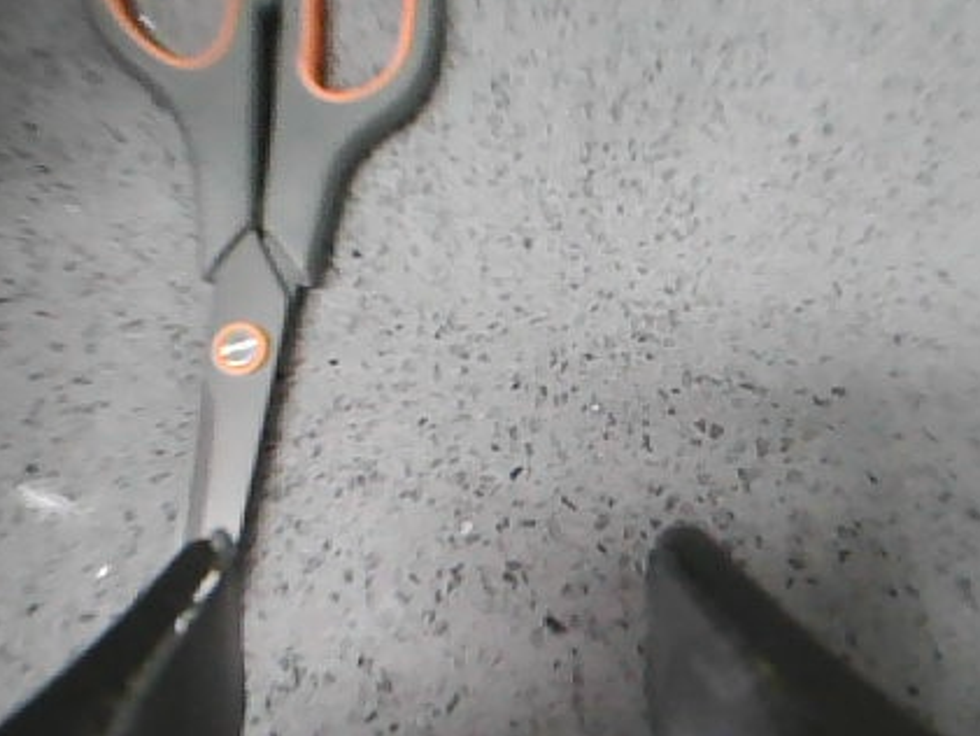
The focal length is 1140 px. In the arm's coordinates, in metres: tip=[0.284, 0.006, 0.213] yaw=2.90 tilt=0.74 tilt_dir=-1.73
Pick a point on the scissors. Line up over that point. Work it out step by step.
Scissors: at (278, 140)
Where the gripper would land: (494, 676)
Error right in the picture ≈ -0.039 m
Error up in the picture ≈ 0.105 m
Picture right, in the arm's axes = (cos(yaw), sin(yaw)) = (cos(2.90), sin(2.90)) = (-0.971, 0.239)
Picture up, in the arm's axes = (-sin(yaw), cos(yaw)) = (-0.239, -0.971)
Move = error right * picture right + error up * picture up = -0.039 * (-0.971, 0.239) + 0.105 * (-0.239, -0.971) = (0.013, -0.111) m
Goal = tip + move = (0.284, 0.006) + (0.013, -0.111) = (0.297, -0.105) m
Length of the move = sqrt(0.013^2 + (-0.111)^2) = 0.112 m
Lined up before the move (within 0.02 m)? 0.112 >= 0.02, so no
